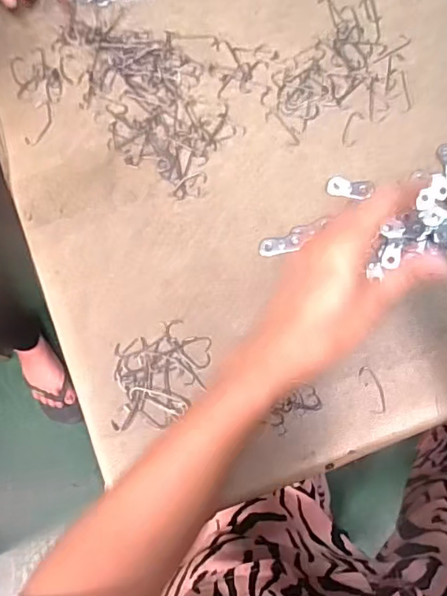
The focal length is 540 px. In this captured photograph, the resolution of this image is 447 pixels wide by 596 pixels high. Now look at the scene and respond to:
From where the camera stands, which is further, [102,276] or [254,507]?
[254,507]

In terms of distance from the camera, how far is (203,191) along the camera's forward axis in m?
0.489

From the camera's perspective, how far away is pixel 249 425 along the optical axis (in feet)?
0.985

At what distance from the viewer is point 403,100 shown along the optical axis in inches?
18.82

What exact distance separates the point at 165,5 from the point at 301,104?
158 mm

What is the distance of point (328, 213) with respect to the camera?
460mm

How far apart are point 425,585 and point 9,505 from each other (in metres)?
1.074

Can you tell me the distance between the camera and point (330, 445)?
0.409m

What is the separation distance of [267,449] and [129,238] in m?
0.217

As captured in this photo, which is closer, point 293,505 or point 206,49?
point 206,49

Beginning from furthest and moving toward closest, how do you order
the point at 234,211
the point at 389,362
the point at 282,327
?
1. the point at 234,211
2. the point at 389,362
3. the point at 282,327

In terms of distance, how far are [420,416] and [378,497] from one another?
32.15 inches

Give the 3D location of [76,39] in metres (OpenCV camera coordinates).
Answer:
(-0.128, -0.225, 0.546)

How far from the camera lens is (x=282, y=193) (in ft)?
1.562

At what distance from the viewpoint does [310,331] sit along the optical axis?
11.63 inches

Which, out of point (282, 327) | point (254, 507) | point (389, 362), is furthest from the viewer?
point (254, 507)

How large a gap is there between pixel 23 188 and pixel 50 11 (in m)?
0.163

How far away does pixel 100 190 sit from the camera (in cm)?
50.7

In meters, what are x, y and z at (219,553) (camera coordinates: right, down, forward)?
(-0.004, 0.245, 0.486)

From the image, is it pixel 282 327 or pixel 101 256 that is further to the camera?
pixel 101 256

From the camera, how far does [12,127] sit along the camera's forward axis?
0.536 m

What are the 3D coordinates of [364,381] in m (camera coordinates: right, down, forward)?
(0.114, 0.068, 0.418)

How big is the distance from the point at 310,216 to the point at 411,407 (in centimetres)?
18.0
